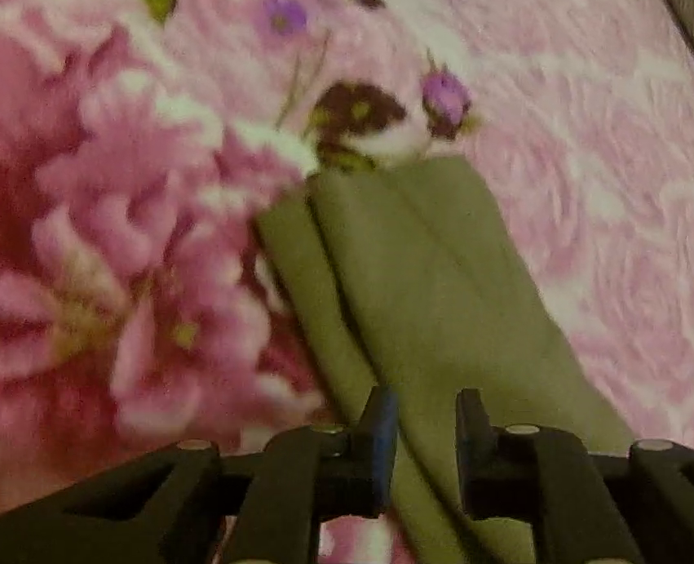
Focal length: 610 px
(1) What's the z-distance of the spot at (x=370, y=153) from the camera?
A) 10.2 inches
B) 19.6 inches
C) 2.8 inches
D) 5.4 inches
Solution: A) 10.2 inches
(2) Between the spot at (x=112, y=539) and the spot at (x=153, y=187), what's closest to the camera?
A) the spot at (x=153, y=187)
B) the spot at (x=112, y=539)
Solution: B) the spot at (x=112, y=539)
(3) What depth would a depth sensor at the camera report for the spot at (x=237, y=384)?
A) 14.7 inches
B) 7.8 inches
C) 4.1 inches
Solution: B) 7.8 inches
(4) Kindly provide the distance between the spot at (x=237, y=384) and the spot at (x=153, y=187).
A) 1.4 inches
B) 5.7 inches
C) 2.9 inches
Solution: C) 2.9 inches
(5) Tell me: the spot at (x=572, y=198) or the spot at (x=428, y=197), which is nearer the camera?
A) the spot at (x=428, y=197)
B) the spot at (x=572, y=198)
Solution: A) the spot at (x=428, y=197)
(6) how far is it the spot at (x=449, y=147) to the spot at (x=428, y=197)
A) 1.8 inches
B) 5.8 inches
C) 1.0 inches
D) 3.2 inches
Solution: A) 1.8 inches
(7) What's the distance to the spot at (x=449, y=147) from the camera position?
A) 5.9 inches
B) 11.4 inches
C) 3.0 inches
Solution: B) 11.4 inches
